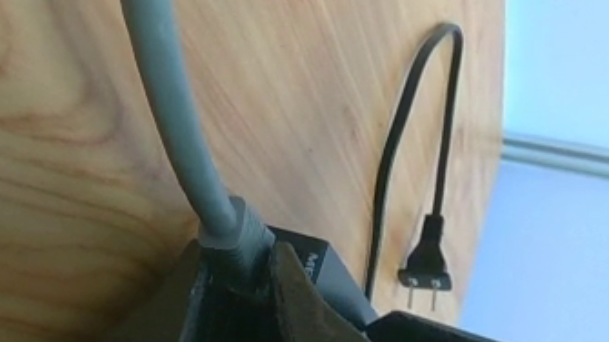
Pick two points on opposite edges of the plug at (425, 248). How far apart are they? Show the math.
Physical size: about 4.1 cm
Edges: (425, 217), (425, 288)
Size in pixels = 288 - 217 = 71 px
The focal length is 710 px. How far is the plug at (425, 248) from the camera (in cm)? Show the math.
Depth = focal length * physical size / size in pixels = 710 * 4.1 / 71 = 41.0 cm
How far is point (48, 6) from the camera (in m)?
0.098
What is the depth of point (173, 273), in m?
0.125
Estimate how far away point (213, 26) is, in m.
0.143
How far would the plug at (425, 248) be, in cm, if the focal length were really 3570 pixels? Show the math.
Depth = focal length * physical size / size in pixels = 3570 * 4.1 / 71 = 206.2 cm
